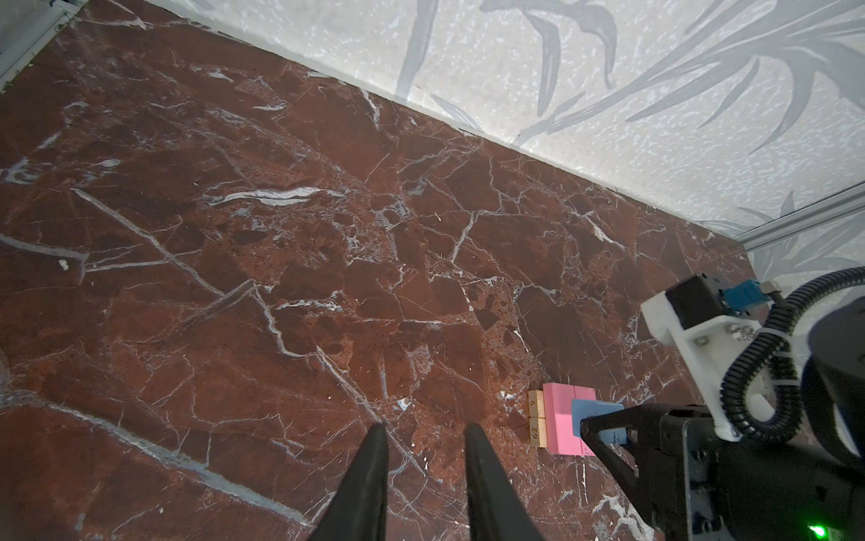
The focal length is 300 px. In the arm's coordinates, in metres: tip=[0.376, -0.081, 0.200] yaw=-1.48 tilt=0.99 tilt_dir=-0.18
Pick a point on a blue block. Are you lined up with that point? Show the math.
Blue block: pixel (584, 408)
Going straight down, the gripper lands at: (342, 439)
Error right in the image ≈ 0.201 m
Error up in the image ≈ 0.022 m
Image right, in the arm's axes = (cos(yaw), sin(yaw)) = (cos(-1.48), sin(-1.48)) = (0.091, -0.996)
Image up, in the arm's axes = (-sin(yaw), cos(yaw)) = (0.996, 0.091)
Move = error right × image right + error up × image up = 0.201 × (0.091, -0.996) + 0.022 × (0.996, 0.091) = (0.040, -0.198) m
Target = tip + move = (0.376, -0.081) + (0.040, -0.198) = (0.416, -0.279) m
Length of the move = √(0.040² + (-0.198)²) = 0.202 m
Lined up (within 0.02 m)? 0.202 ≥ 0.02, so no
